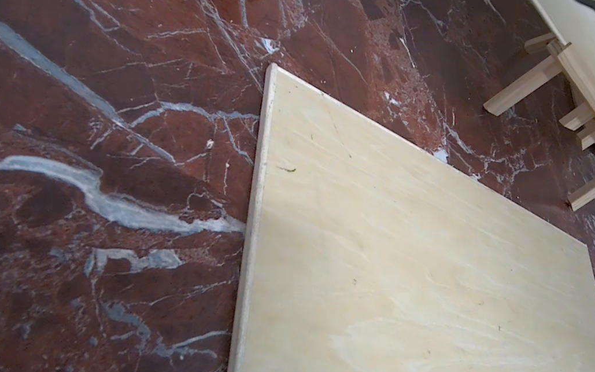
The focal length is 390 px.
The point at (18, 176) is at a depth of 14.5 centimeters.
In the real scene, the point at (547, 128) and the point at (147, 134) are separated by 52.1 centimeters, point to point.
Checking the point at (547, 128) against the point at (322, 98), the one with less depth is the point at (322, 98).
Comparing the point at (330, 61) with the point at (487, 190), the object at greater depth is the point at (487, 190).
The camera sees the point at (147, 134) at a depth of 17.8 centimeters.
